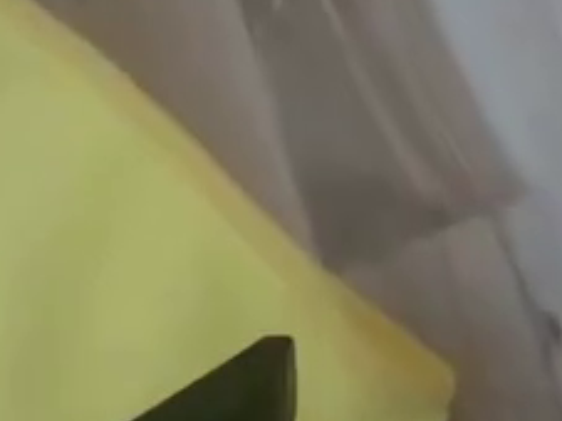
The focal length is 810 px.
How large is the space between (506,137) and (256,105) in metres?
0.050

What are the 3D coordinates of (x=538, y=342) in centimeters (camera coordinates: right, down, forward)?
(4.6, 2.4, 13.7)

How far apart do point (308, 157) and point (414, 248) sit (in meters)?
0.028

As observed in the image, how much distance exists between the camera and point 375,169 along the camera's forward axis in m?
0.152

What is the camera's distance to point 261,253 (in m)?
0.151

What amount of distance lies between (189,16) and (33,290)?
6.3cm

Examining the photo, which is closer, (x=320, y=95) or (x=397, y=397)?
(x=397, y=397)

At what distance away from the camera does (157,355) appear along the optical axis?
0.505 ft

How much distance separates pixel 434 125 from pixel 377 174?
0.56 inches

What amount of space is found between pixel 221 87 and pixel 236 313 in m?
0.046

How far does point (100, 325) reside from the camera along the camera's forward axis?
0.158m

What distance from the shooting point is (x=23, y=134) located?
170mm

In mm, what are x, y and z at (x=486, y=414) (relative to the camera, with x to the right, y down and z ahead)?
(37, 36, 138)

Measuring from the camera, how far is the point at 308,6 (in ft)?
0.534

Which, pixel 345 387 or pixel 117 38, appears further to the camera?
pixel 117 38

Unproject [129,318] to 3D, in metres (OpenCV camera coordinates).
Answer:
(-0.028, 0.020, 0.157)

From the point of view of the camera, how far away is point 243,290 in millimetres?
150

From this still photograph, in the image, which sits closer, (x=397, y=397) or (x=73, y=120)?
(x=397, y=397)

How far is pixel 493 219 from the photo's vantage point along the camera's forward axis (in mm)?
144

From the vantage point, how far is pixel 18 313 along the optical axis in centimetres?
16.3

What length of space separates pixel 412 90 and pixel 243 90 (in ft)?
0.112
